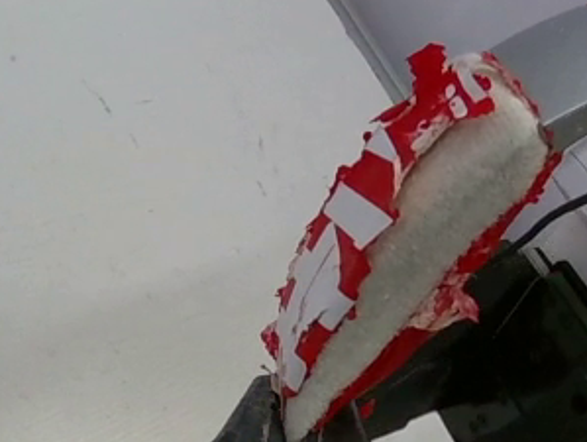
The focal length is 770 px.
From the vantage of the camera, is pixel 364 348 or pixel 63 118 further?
pixel 63 118

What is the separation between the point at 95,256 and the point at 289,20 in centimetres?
32.6

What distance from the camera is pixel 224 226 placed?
58.8 centimetres

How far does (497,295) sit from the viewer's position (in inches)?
11.16

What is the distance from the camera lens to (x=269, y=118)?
2.191ft

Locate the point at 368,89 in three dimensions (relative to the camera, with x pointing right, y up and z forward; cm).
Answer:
(7.1, 12.2, 74.3)

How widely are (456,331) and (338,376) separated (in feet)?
0.638

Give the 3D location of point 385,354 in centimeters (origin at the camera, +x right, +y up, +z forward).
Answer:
(1.3, -1.9, 10.7)

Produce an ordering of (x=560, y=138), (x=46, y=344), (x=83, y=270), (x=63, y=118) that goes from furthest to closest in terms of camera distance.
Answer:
1. (x=63, y=118)
2. (x=83, y=270)
3. (x=46, y=344)
4. (x=560, y=138)

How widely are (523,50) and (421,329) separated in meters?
0.039

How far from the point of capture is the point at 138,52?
642 mm

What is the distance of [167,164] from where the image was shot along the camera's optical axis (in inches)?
23.47

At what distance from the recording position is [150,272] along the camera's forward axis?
0.541m

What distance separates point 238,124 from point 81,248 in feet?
0.598

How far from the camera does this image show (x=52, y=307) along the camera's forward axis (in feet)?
1.630

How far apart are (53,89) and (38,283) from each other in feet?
0.526

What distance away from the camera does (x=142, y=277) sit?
536 mm

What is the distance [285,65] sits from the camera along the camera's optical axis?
0.709m

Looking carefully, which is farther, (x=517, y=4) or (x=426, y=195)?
(x=517, y=4)

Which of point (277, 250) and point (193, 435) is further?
point (277, 250)

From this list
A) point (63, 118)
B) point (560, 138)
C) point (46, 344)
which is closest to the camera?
point (560, 138)

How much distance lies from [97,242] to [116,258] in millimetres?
17

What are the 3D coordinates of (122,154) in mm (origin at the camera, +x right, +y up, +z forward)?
(-125, 48, 583)
